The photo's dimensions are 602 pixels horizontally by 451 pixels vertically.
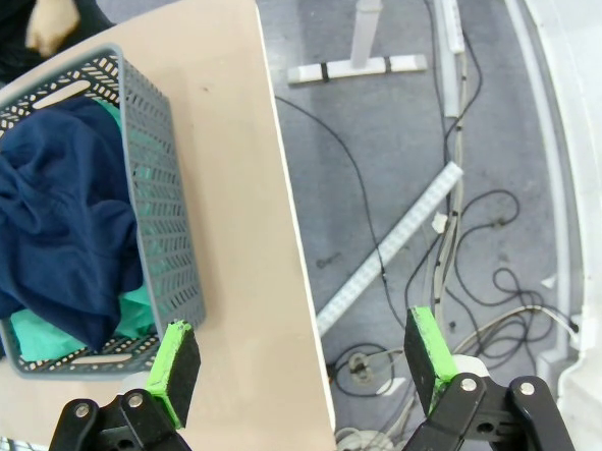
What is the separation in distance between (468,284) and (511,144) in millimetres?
557

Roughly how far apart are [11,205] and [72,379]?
0.560ft

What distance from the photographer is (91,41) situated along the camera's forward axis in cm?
41.0

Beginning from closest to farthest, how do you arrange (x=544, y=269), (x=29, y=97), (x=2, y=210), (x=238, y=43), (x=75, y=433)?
(x=75, y=433), (x=2, y=210), (x=29, y=97), (x=238, y=43), (x=544, y=269)

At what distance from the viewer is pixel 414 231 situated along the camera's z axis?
1.25m

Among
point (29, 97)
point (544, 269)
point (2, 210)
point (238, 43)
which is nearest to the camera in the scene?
point (2, 210)

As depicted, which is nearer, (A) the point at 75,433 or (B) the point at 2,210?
(A) the point at 75,433

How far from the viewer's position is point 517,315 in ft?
3.96

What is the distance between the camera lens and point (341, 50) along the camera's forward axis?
1274mm

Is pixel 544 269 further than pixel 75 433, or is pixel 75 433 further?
pixel 544 269

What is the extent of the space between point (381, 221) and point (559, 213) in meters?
0.72

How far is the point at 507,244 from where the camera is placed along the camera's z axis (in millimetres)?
1221

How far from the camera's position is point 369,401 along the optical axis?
1296mm

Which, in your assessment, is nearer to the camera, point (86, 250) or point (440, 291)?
point (86, 250)

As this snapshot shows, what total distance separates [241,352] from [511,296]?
1187 mm

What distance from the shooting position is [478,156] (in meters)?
1.24

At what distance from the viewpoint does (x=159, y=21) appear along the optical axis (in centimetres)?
39.9

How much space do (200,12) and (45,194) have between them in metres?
0.29

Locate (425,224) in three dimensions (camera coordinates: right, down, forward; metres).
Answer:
(0.436, -0.006, 1.257)

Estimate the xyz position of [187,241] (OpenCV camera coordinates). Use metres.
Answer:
(-0.121, 0.017, 0.385)

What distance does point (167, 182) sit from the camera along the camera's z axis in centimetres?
35.9

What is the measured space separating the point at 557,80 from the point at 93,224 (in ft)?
4.94

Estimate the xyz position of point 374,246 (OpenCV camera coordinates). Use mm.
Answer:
(256, 74, 1279)
